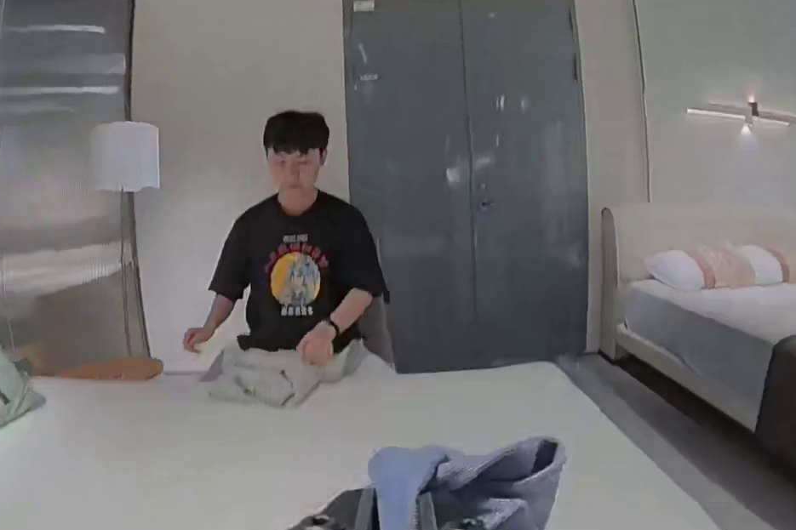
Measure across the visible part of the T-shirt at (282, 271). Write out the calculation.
True size ≈ 50.2 cm
Opposite edges: (233, 298), (367, 227)
Size in pixels = √((367 − 233)² + (298 − 227)²) = 152 px
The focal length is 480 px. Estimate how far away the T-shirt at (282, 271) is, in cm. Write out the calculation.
Distance from the camera = focal length × true size / size in pixels = 480 × 50.2 / 152 = 158.5 cm
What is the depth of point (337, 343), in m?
1.499
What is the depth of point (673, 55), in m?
2.681
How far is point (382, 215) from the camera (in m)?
2.803
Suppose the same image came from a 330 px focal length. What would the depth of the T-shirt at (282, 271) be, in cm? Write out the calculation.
Distance from the camera = focal length × true size / size in pixels = 330 × 50.2 / 152 = 109.0 cm
